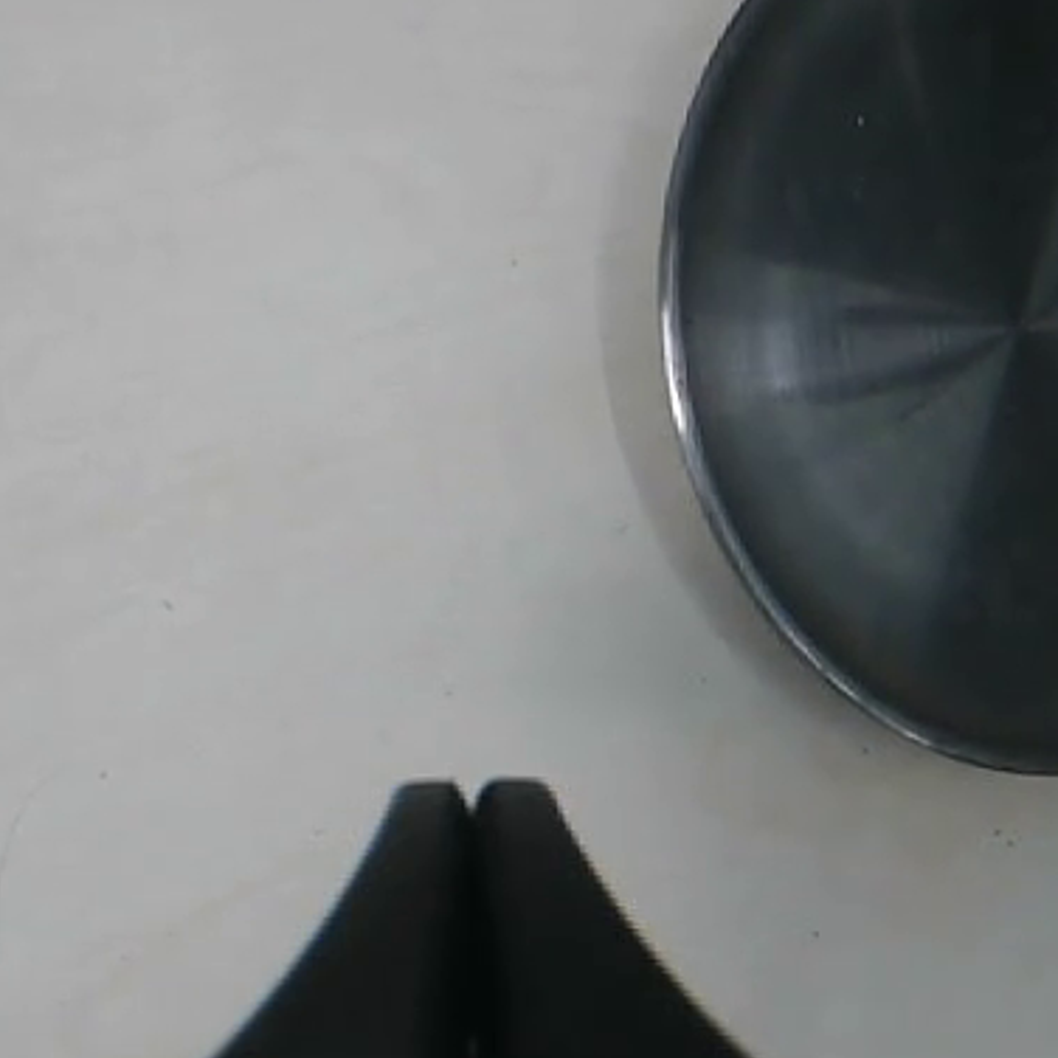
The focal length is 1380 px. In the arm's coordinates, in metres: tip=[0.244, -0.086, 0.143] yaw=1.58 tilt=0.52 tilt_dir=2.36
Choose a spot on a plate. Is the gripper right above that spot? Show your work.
Plate: at (1022, 333)
Going straight down, the gripper lands at: (165, 691)
Error right in the picture ~ 0.196 m
Error up in the picture ~ 0.075 m
Picture right, in the arm's axes = (cos(yaw), sin(yaw)) = (cos(1.58), sin(1.58)) = (-0.009, 1.000)
Picture up, in the arm's axes = (-sin(yaw), cos(yaw)) = (-1.000, -0.009)
Move = error right * picture right + error up * picture up = 0.196 * (-0.009, 1.000) + 0.075 * (-1.000, -0.009) = (-0.077, 0.195) m
Goal = tip + move = (0.244, -0.086) + (-0.077, 0.195) = (0.167, 0.109) m
Distance to move = sqrt((-0.077)**2 + 0.195**2) = 0.210 m
Lined up (within 0.02 m)? 0.210 >= 0.02, so no
